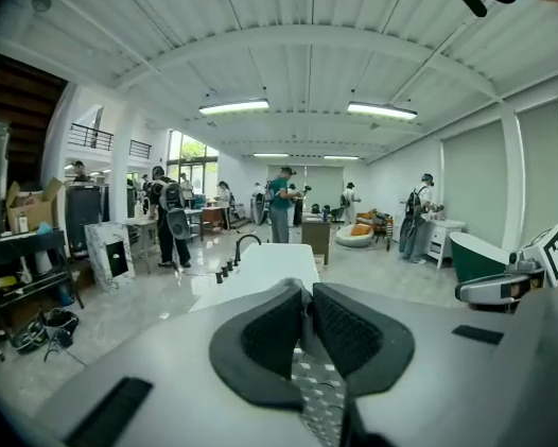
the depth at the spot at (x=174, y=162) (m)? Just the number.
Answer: 4.736
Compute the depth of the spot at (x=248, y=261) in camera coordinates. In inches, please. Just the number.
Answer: 61.8
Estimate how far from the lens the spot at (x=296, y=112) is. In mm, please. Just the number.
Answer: 2817
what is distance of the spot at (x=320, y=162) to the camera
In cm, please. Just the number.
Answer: 462.5
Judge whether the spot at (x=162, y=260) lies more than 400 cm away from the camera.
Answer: No
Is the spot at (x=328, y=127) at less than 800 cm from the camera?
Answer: Yes
